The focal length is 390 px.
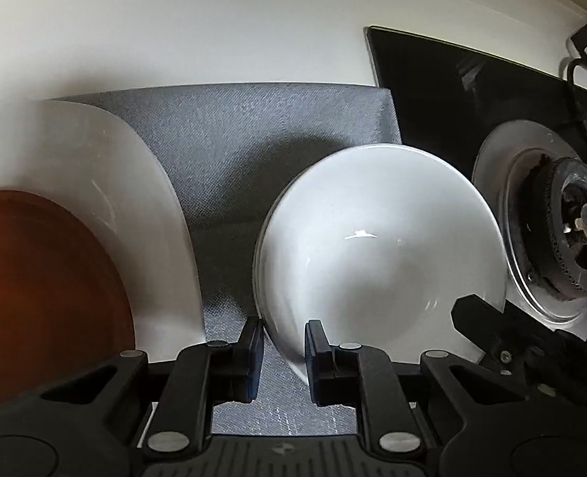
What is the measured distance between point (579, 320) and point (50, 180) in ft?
1.333

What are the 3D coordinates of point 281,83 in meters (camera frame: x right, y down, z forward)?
(-0.007, -0.098, 0.237)

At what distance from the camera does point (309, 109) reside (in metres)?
0.238

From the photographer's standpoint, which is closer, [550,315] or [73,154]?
[73,154]

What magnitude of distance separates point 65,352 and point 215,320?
0.082m

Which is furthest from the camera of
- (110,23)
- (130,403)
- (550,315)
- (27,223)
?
(550,315)

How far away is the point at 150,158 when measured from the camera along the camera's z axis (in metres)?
0.181

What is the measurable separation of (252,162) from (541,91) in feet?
1.028

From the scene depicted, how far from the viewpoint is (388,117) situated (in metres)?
0.254

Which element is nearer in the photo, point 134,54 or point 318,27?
point 134,54

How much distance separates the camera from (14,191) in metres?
0.167

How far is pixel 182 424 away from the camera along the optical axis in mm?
65

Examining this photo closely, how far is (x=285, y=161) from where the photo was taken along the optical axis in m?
0.228

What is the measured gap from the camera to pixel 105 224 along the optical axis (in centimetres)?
18.1

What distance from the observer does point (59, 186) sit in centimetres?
17.7

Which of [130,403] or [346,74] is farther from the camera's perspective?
[346,74]

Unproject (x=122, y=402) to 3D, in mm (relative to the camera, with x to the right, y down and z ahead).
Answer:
(-36, 35, 72)

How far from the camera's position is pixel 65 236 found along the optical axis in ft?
0.576

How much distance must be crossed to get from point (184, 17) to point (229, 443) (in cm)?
26.7

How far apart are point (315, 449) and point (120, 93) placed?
0.218m

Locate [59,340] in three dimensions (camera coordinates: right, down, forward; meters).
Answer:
(-0.118, 0.052, 0.170)

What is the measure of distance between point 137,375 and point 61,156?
0.143 meters

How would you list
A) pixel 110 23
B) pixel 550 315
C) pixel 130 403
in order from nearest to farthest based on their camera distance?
1. pixel 130 403
2. pixel 110 23
3. pixel 550 315
